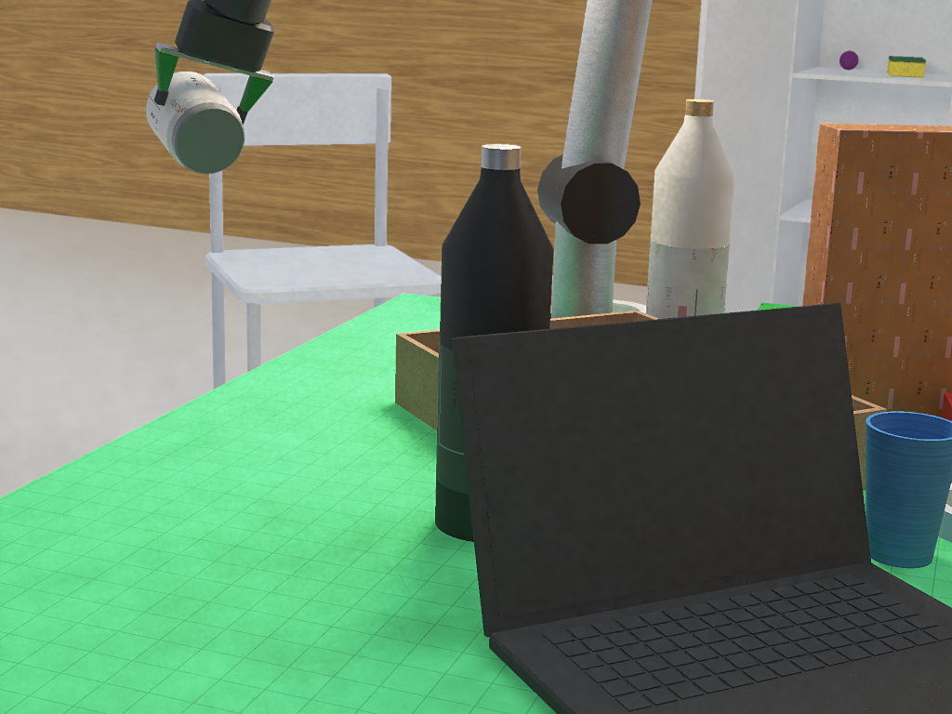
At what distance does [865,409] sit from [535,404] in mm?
417

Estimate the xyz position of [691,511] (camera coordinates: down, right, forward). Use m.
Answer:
(0.112, 0.156, 1.031)

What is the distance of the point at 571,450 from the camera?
993 millimetres

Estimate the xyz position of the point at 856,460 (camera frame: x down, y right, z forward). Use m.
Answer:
(0.080, 0.294, 1.098)

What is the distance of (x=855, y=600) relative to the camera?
1025mm

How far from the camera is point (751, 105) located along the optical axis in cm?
285.3

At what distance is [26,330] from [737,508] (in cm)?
356.4

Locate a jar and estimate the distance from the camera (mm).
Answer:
(197, 124), 1497 mm

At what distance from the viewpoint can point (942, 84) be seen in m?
2.821

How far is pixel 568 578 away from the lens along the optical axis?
98.5 centimetres

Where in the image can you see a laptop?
(687, 522)

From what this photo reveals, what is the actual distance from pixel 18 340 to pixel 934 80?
2.644 metres

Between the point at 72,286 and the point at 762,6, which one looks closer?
the point at 762,6

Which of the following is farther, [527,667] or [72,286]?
[72,286]

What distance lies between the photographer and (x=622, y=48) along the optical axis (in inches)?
62.81

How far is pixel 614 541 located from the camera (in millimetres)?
1003

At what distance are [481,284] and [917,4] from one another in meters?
2.296

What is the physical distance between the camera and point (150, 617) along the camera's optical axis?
991mm

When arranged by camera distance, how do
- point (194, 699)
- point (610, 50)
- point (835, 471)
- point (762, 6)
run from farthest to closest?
point (762, 6) → point (610, 50) → point (835, 471) → point (194, 699)
